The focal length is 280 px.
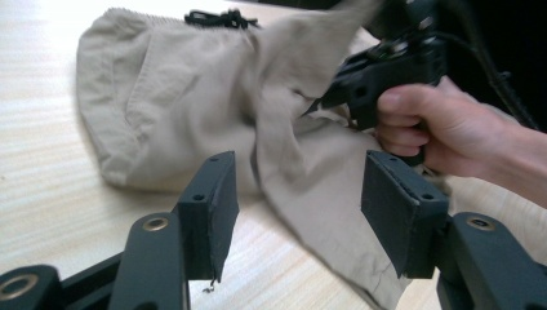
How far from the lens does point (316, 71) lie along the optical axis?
0.197m

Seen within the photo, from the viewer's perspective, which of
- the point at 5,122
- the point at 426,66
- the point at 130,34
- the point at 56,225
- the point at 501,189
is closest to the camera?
the point at 56,225

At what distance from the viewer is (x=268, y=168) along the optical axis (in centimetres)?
20.3

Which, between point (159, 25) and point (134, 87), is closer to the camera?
point (134, 87)

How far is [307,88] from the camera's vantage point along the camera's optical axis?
200mm

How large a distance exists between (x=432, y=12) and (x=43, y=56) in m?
0.302

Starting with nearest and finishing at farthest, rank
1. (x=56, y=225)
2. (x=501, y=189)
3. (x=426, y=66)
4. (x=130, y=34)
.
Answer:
1. (x=56, y=225)
2. (x=426, y=66)
3. (x=130, y=34)
4. (x=501, y=189)

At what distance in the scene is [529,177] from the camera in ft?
0.721

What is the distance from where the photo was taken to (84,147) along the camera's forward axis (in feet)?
0.586

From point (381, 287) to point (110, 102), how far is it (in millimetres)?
225

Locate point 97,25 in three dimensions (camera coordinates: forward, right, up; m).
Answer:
(0.241, -0.153, 0.113)

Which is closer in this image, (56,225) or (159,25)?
(56,225)

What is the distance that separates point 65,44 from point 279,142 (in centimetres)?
21.0

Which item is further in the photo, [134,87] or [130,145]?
[134,87]

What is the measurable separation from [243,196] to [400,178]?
0.138 meters

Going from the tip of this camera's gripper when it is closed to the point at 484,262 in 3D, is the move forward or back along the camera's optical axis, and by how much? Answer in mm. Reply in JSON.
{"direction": "back", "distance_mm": 63}

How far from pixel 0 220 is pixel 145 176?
2.64 inches

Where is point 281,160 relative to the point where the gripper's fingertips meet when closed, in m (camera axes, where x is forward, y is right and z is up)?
(0.092, -0.004, 0.003)

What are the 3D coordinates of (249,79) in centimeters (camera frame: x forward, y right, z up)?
(18.1, -1.6, 4.9)

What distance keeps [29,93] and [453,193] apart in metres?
0.390

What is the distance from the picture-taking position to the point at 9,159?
0.158 metres

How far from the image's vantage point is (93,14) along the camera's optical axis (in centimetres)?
29.2

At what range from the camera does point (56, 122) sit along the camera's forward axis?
7.28 inches

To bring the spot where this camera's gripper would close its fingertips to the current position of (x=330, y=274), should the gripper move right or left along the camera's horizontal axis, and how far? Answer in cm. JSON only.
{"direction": "right", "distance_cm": 2.8}

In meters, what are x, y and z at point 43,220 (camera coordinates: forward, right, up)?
(0.143, -0.119, -0.033)

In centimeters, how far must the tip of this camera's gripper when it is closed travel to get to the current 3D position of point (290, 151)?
9.0

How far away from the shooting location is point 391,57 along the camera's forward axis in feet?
0.707
